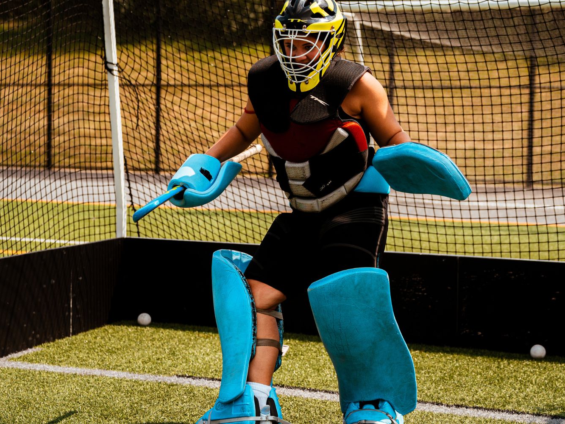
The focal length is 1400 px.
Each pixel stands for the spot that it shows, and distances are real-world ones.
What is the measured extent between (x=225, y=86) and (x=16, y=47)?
3.32 metres

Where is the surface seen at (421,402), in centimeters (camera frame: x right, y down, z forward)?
(66, 90, 664)

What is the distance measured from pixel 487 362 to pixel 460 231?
8697mm

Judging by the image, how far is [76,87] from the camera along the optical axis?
3034 cm

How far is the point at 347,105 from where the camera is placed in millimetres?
4881

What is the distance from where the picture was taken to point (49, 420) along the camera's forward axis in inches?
238

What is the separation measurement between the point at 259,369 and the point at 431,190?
33.1 inches

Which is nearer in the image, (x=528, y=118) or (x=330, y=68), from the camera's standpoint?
(x=330, y=68)

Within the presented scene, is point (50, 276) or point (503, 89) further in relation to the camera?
point (503, 89)

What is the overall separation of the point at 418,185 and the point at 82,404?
2.43 m

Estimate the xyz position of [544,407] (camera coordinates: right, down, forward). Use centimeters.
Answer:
(121, 91, 647)

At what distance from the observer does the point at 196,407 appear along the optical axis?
255 inches

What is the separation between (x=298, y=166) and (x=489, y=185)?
66.8 feet

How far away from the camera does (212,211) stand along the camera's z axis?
18.3 m

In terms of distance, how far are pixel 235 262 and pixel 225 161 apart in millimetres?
450

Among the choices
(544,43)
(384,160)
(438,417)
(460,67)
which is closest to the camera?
(384,160)

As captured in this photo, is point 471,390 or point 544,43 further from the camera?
point 544,43

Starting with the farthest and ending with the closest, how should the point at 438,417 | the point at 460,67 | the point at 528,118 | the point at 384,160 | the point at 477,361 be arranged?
the point at 460,67
the point at 528,118
the point at 477,361
the point at 438,417
the point at 384,160

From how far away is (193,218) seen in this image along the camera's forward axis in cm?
1704

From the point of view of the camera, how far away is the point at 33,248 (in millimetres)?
13447

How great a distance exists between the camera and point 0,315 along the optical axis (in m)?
7.67

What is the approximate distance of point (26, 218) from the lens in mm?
16923

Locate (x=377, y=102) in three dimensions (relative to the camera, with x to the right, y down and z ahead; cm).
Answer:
(33, -38, 489)
